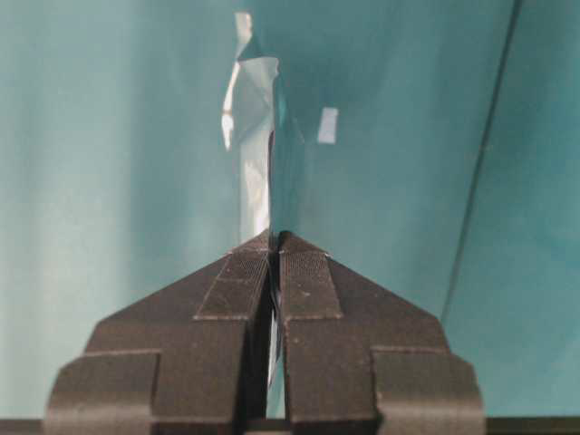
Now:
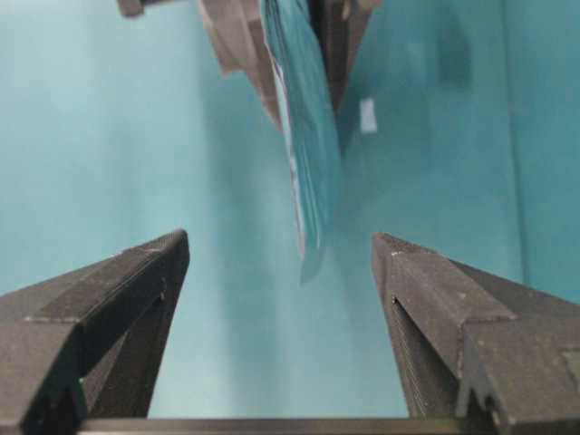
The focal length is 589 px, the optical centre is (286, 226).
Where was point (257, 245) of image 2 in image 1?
[173, 240]
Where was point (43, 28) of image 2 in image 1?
out of view
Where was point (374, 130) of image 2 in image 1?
[332, 142]
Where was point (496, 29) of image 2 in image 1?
[494, 59]
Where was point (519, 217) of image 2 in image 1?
[452, 261]
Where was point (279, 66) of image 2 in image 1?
moved
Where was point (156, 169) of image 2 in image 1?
[65, 134]
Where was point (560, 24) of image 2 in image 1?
[562, 69]
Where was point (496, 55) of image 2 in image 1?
[484, 89]
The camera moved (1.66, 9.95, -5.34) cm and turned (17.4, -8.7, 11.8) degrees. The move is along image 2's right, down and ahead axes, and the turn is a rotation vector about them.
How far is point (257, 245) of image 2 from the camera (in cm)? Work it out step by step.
Same point in image 1: (173, 240)
Lens distortion: small
With the camera's turn undone = (173, 240) rotated by (-17.4, 8.7, -11.8) degrees = (284, 438)
Parallax in y = 438 - 245 = 193 px
Pixels from centre = 438 - 226 = 212 px
Depth = (focal length · move down - pixels from centre · move ahead) / parallax = (589 · 9.95 - 212 · (-5.34)) / 193 = (5860.55 - (-1132.08)) / 193 = 6992.63 / 193 = 36.2 cm
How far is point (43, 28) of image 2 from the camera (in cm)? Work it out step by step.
Same point in image 1: out of view, so can't triangulate
Estimated depth ≈ 35.2 cm
